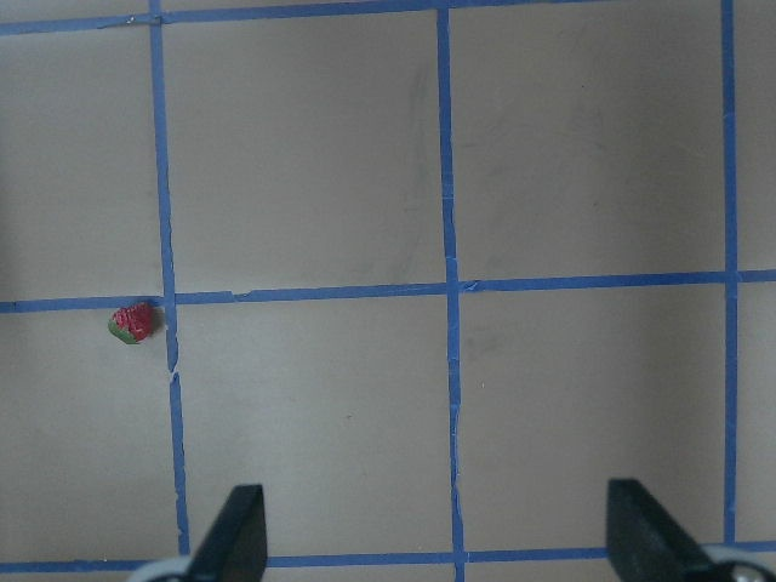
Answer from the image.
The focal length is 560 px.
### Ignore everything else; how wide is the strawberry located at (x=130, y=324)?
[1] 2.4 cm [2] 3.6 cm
[2]

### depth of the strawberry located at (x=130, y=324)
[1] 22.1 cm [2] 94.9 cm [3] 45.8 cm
[3]

